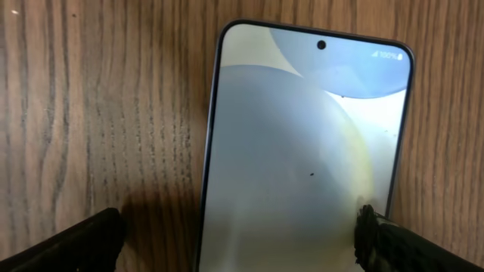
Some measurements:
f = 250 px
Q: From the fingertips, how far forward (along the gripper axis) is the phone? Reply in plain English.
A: 2.0 centimetres in the pointing direction.
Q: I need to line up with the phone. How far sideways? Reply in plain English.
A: Estimate: 2.6 centimetres to the right.
